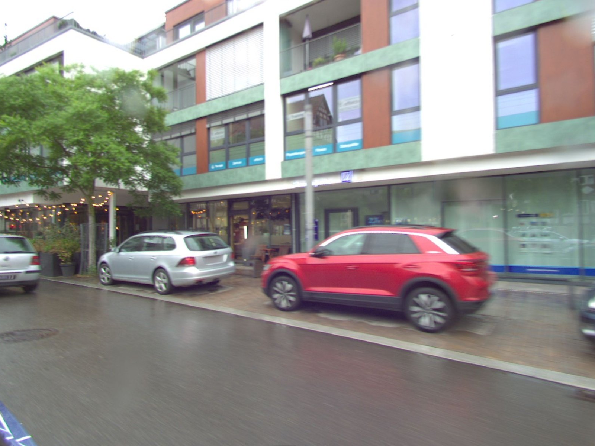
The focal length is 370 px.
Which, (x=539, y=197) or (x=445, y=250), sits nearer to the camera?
(x=445, y=250)

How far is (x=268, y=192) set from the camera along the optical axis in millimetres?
14169

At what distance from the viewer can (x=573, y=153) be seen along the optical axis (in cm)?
888

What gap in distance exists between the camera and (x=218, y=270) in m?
8.74

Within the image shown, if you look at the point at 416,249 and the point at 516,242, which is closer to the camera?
the point at 416,249

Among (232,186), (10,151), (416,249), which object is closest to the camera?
(416,249)

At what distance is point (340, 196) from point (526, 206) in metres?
6.93

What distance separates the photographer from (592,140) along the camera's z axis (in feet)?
27.9

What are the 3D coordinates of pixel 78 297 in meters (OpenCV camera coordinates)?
(-5.79, 1.92, 9.67)

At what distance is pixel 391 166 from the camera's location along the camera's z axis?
11190mm

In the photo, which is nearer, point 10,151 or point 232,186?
point 10,151

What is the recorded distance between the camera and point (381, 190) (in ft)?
46.6

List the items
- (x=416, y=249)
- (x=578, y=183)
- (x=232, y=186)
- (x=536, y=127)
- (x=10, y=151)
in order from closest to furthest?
(x=416, y=249)
(x=536, y=127)
(x=578, y=183)
(x=10, y=151)
(x=232, y=186)

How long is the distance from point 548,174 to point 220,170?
1129 cm

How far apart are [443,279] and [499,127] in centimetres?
624

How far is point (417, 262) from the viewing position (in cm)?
559

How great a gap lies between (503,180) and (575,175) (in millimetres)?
1680

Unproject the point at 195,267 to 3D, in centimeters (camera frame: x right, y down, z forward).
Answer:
(-236, 99, 848)

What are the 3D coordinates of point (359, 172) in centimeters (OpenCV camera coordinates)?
(197, -155, 1180)

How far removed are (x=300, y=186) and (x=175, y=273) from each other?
6.00 metres

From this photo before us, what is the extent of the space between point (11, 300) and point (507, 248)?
12577 mm

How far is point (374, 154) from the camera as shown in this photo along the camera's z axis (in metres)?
11.3

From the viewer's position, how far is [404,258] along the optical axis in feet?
18.9
